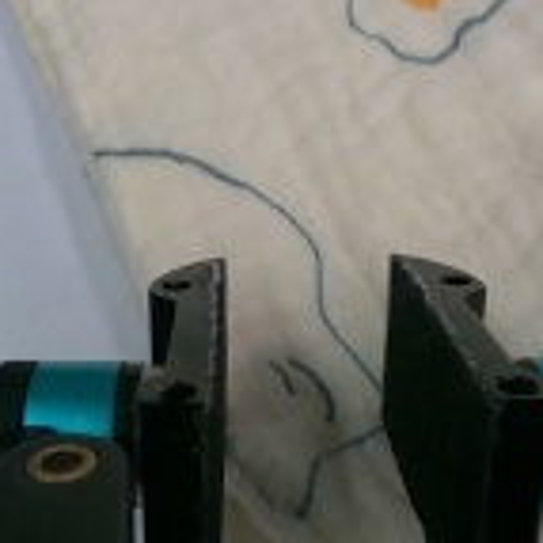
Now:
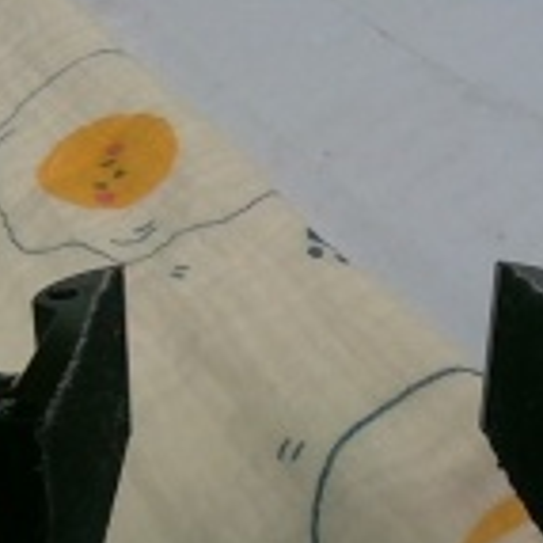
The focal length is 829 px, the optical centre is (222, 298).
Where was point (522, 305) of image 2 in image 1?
on the gripper
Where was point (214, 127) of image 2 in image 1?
out of view
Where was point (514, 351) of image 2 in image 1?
on the gripper
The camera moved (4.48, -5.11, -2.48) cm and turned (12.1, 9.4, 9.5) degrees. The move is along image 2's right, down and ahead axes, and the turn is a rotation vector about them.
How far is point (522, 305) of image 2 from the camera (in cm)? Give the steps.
In image 1: it moves with the camera, so can't triangulate
Estimated depth: about 9.3 cm
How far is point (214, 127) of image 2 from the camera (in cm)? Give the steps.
In image 1: out of view, so can't triangulate
Estimated depth: about 22.8 cm
